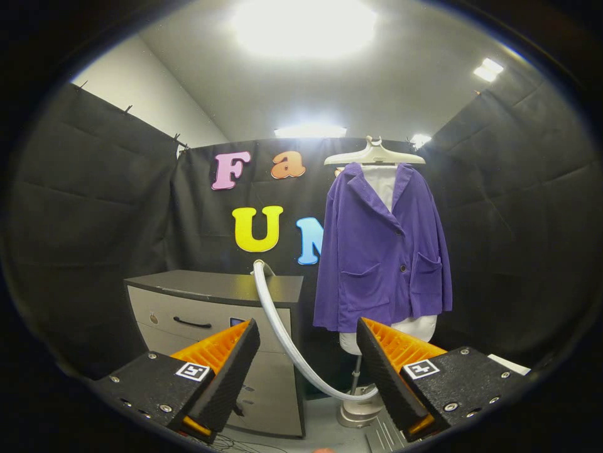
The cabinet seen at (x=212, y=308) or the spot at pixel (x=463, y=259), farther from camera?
the spot at pixel (x=463, y=259)
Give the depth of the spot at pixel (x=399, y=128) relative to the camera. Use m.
2.693 m
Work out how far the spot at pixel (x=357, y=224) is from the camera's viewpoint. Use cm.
59.7 cm
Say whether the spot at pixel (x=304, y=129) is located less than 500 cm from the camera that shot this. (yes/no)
yes
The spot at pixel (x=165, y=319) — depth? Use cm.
39.3 cm
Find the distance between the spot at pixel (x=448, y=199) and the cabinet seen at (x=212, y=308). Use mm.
1288 mm
